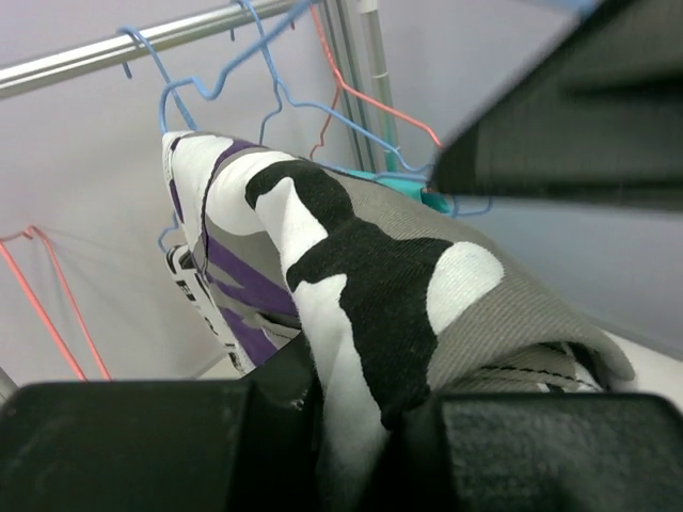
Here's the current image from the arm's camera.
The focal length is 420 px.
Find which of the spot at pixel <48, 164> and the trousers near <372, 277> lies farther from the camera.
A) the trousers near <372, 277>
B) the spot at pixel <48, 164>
B)
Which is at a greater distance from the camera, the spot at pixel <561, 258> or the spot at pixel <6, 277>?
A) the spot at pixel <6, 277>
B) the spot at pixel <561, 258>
B)
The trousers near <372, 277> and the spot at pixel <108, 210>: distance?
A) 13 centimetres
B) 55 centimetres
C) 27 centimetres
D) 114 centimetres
B)
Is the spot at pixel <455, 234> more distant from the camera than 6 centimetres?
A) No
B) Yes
B)
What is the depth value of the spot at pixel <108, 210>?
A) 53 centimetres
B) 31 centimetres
A)
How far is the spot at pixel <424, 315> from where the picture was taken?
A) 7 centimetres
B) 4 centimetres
A)
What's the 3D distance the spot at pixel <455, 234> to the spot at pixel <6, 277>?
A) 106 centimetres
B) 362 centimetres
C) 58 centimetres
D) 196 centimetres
C)
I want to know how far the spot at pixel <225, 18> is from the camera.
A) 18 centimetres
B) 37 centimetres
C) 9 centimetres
B)
